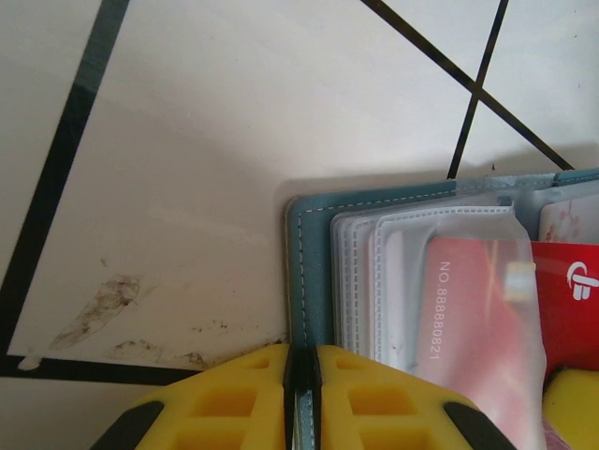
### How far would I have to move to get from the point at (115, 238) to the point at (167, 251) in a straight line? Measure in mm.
About 10 millimeters.

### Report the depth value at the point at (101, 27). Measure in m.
It's about 0.065 meters away.

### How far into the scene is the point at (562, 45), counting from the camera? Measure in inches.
Depth: 5.5 inches.

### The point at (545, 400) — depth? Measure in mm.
Around 105 millimeters.

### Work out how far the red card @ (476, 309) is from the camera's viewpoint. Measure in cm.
I'd say 9.8 centimeters.

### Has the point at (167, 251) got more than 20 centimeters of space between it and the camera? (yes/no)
No.

